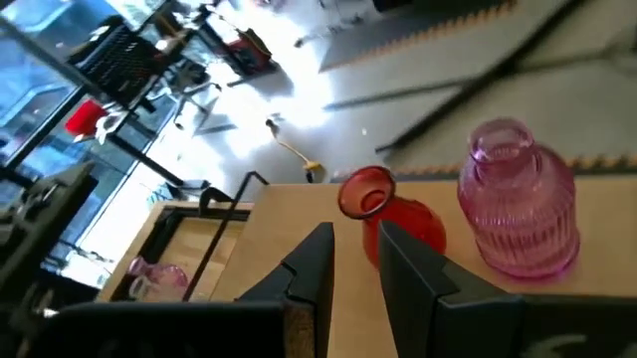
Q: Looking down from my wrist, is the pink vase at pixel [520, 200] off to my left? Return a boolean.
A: false
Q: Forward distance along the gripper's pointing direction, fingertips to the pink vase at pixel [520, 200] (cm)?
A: 6.2 centimeters
